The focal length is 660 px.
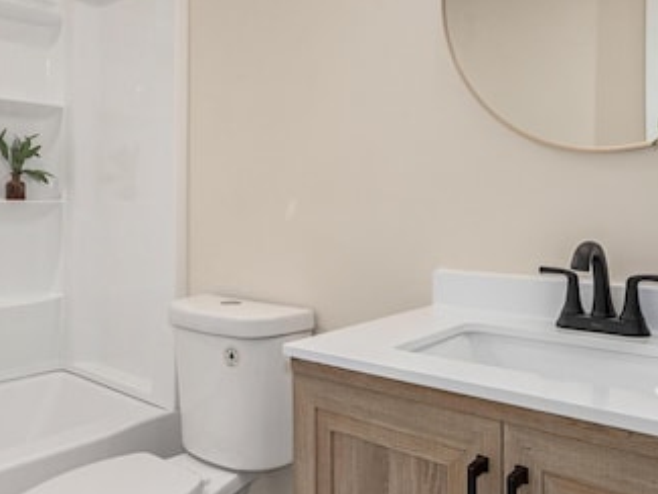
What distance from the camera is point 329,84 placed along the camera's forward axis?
175 centimetres

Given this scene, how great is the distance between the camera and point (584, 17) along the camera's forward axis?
4.28 feet

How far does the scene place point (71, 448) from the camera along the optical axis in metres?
1.93

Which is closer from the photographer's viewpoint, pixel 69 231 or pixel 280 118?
pixel 280 118

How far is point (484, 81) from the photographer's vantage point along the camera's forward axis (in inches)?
56.6

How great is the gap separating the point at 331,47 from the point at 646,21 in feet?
2.63

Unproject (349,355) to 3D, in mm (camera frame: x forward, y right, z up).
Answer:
(1088, 34, -173)

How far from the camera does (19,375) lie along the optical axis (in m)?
2.63

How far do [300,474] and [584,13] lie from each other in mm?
1047

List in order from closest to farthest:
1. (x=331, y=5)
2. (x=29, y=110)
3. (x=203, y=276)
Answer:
(x=331, y=5) → (x=203, y=276) → (x=29, y=110)

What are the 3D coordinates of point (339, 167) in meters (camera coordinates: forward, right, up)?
(1.74, 0.03, 0.21)

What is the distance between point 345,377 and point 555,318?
0.50 m

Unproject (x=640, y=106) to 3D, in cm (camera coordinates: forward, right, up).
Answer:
(123, 60, 27)

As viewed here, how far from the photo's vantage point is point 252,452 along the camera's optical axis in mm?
1749

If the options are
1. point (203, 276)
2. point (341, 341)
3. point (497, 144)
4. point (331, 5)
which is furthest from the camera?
point (203, 276)

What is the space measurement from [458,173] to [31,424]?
1.93 m

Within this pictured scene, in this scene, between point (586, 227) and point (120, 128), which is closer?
point (586, 227)

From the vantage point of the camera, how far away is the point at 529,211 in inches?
54.5

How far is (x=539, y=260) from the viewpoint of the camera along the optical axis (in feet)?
4.51

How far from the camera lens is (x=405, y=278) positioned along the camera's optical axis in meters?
1.61

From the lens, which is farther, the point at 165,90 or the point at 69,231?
the point at 69,231

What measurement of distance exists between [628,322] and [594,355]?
86mm

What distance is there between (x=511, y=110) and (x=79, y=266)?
196 centimetres
